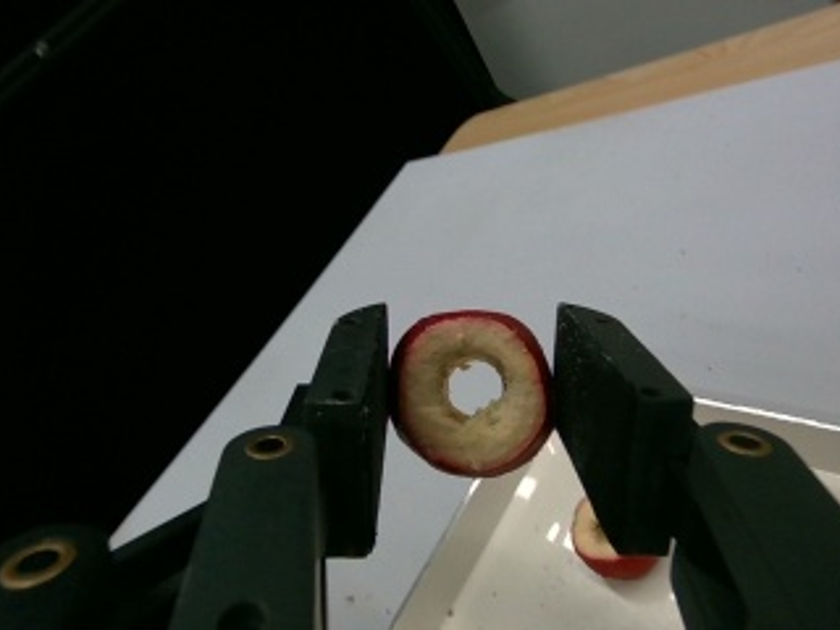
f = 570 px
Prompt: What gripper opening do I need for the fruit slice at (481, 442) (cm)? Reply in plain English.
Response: roughly 2.2 centimetres

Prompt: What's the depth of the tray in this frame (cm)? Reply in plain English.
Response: Close to 22.4 centimetres.

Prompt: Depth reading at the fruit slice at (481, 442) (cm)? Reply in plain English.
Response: 8.0 centimetres, roughly.

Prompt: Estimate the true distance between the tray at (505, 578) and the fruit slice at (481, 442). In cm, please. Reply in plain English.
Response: That's roughly 17.0 centimetres.

